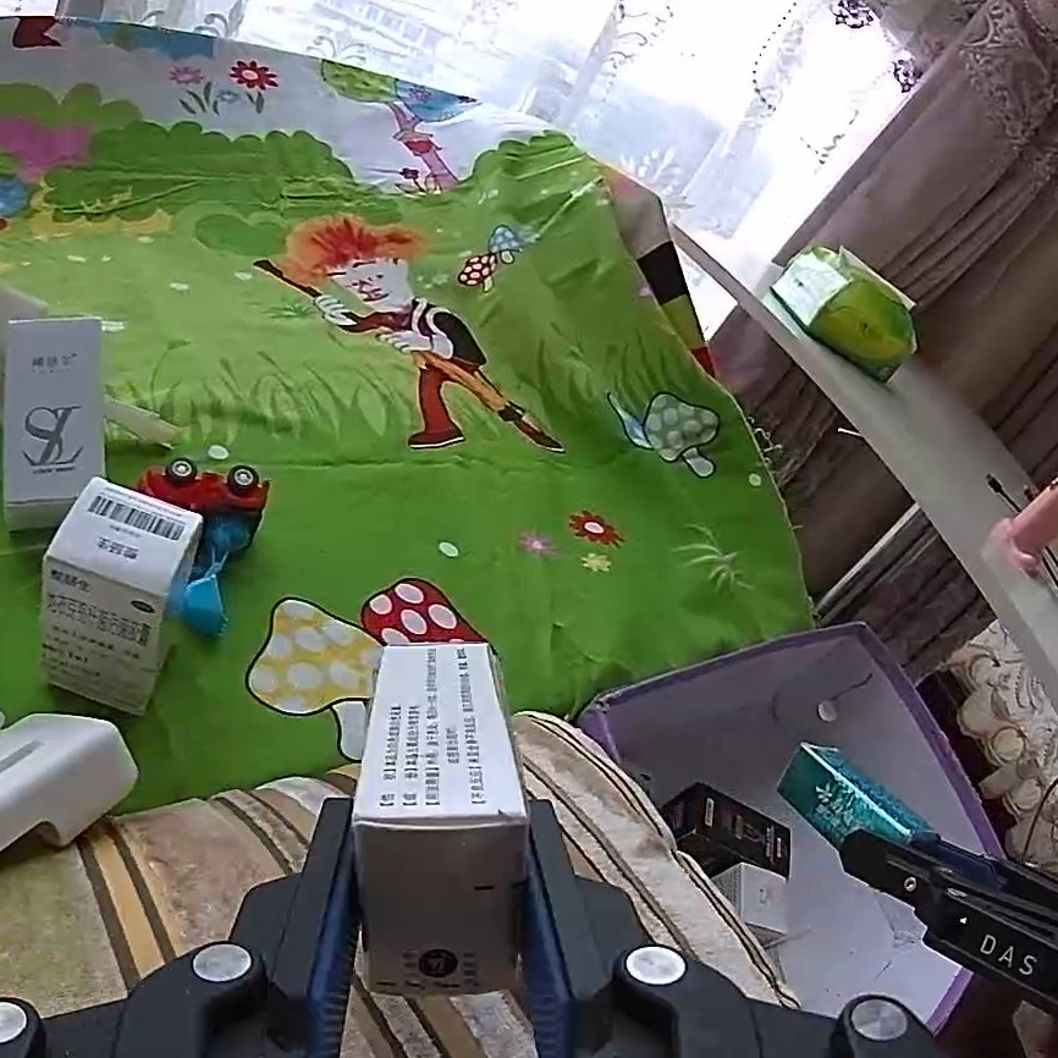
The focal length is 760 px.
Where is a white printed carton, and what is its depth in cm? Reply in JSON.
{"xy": [441, 767], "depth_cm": 11.2}
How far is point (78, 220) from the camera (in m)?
0.441
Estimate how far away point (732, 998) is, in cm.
6.9
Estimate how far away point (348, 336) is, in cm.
46.8
